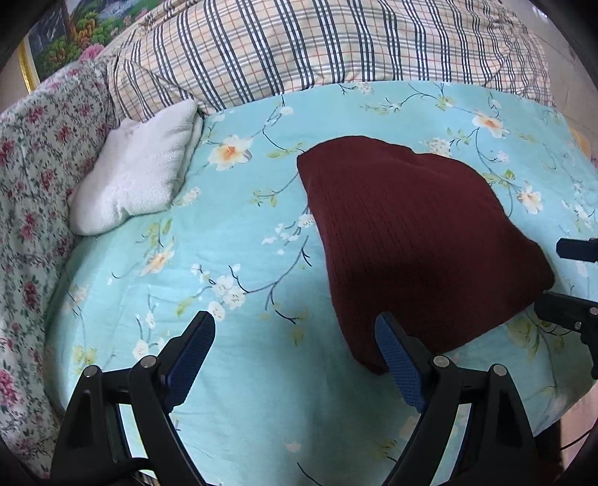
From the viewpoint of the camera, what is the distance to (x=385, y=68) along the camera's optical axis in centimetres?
38.7

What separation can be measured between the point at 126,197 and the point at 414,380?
0.46 meters

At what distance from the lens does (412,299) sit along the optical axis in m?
0.15

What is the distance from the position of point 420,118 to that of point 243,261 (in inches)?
17.00

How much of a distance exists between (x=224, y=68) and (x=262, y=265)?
470 millimetres

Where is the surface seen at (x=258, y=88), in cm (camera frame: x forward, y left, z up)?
(44.3, 8.7, 38.3)

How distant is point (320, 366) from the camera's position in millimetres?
175

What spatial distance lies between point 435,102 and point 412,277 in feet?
1.56

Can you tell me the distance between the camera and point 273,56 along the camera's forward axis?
1.239ft

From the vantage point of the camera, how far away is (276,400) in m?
0.16

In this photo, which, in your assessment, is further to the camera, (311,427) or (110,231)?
(110,231)

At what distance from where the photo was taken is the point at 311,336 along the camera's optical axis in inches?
7.60

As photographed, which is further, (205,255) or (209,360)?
(205,255)

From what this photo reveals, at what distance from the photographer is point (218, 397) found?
17.3 cm

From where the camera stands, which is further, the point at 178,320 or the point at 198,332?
the point at 178,320

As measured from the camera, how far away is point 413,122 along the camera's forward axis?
359mm

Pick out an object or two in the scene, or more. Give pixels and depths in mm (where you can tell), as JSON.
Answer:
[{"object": "folded white towel", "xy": [138, 176], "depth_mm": 335}, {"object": "plaid quilt", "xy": [318, 49]}, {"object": "dark red ribbed knit garment", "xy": [415, 243], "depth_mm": 166}, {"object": "turquoise floral bed sheet", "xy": [232, 239], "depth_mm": 284}, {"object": "pink floral quilt", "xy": [34, 180]}]

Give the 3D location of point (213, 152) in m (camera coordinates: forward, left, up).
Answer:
(0.416, 0.165, 0.200)
